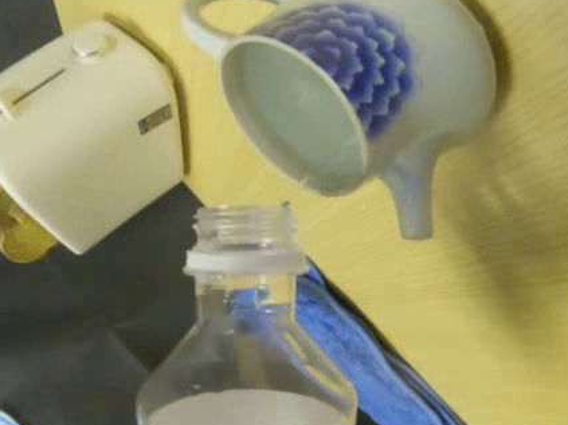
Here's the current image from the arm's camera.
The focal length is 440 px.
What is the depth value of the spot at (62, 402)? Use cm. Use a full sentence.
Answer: The camera sees the spot at (62, 402) at a depth of 42.4 cm.
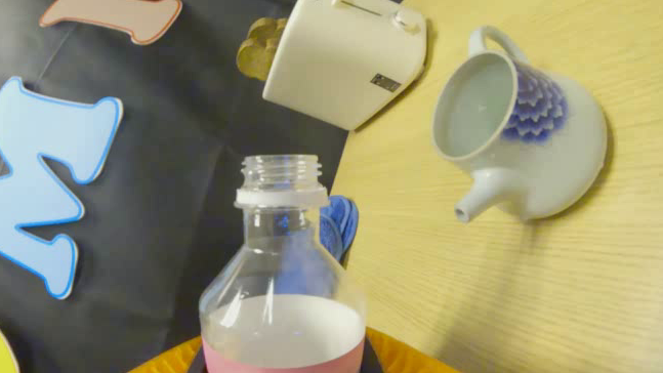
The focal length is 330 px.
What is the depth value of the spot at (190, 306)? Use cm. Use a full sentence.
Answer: The camera sees the spot at (190, 306) at a depth of 47.7 cm.
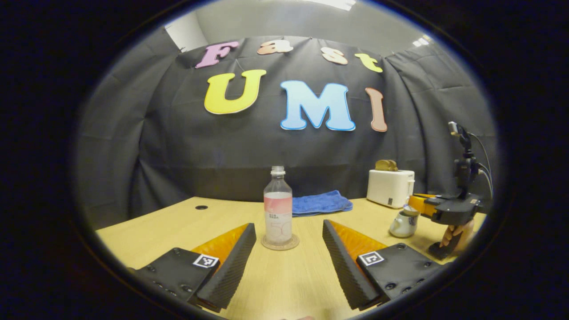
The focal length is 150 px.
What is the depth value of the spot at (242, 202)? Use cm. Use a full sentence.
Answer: The camera sees the spot at (242, 202) at a depth of 62.0 cm.
